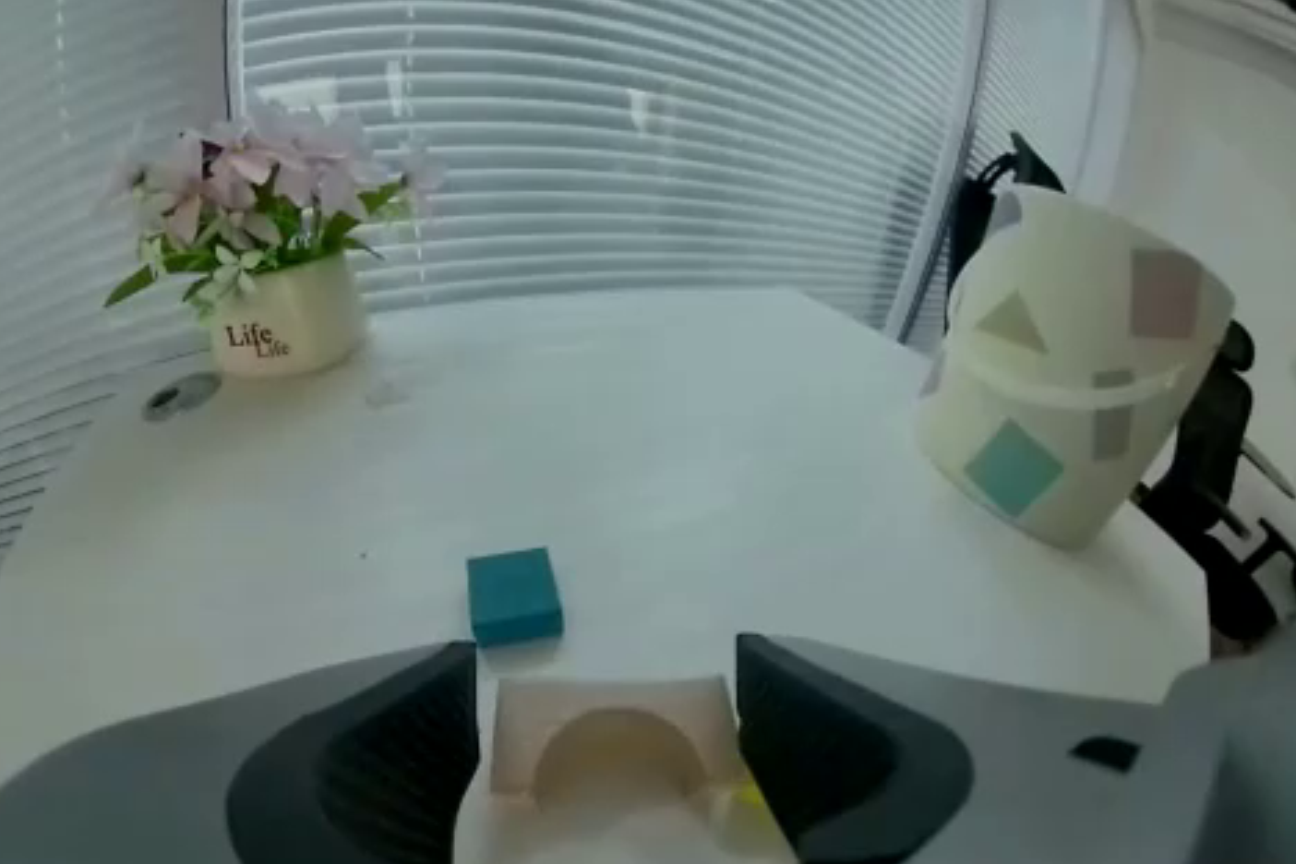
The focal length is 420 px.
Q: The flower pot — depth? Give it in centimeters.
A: 22.9 cm
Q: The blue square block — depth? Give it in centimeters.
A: 13.4 cm
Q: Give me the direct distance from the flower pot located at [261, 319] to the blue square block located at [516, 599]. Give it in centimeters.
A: 27.5 cm
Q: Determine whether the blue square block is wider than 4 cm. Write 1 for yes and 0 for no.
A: 0
